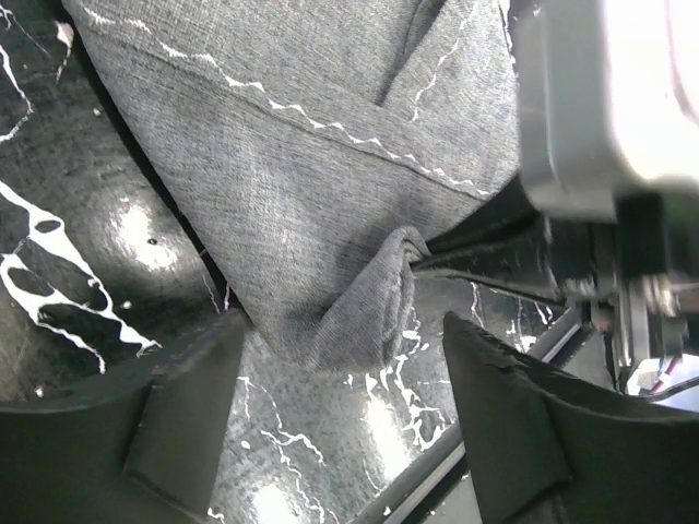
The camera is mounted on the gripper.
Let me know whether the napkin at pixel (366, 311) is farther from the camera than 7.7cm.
yes
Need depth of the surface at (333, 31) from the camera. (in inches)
8.1in
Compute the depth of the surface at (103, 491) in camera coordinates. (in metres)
0.065m
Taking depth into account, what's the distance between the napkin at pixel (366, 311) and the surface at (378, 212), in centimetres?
6.6cm
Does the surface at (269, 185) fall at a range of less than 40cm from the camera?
yes
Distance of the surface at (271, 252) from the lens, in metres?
0.178m
